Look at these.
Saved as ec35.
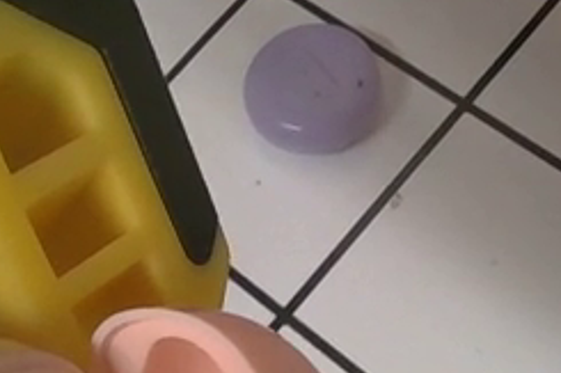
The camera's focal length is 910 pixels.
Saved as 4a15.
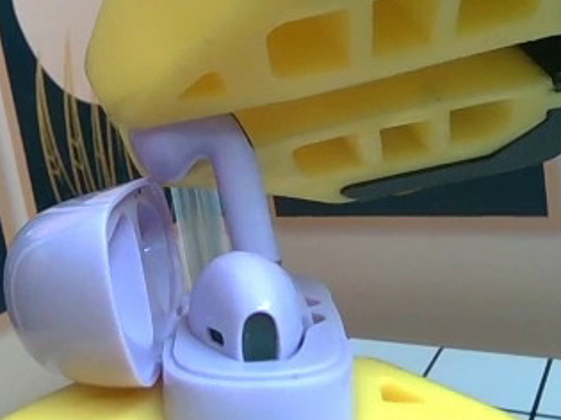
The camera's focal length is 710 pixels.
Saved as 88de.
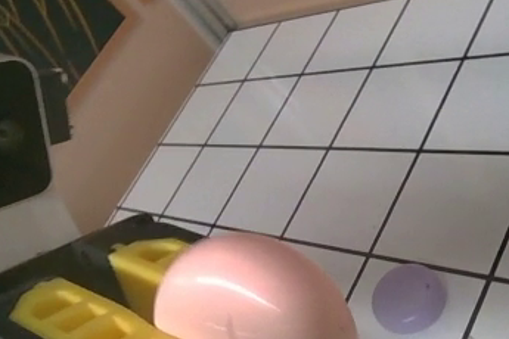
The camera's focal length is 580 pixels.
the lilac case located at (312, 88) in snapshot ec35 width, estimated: 50 mm
